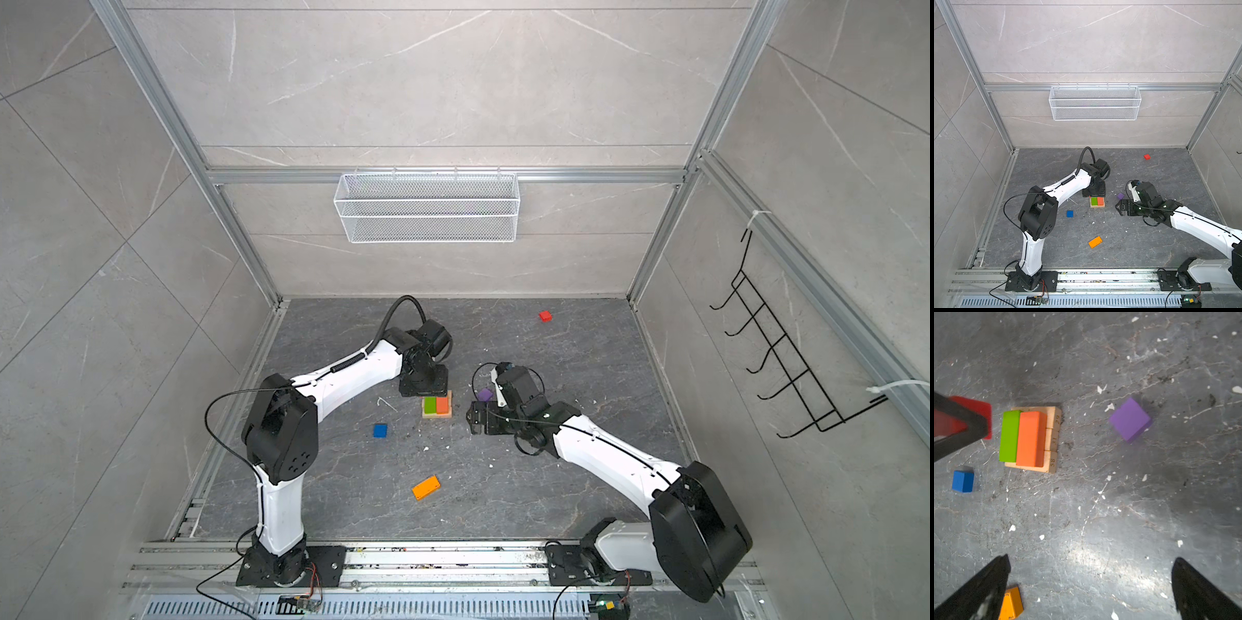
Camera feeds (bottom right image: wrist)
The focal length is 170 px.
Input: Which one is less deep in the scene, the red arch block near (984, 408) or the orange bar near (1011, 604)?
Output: The red arch block.
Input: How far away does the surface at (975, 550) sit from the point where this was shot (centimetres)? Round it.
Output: 27 cm.
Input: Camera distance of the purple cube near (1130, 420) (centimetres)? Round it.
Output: 16 cm.
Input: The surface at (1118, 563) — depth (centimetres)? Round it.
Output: 17 cm.
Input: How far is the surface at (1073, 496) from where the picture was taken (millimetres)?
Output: 202 mm.
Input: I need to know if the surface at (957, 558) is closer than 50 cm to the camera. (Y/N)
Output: Y.
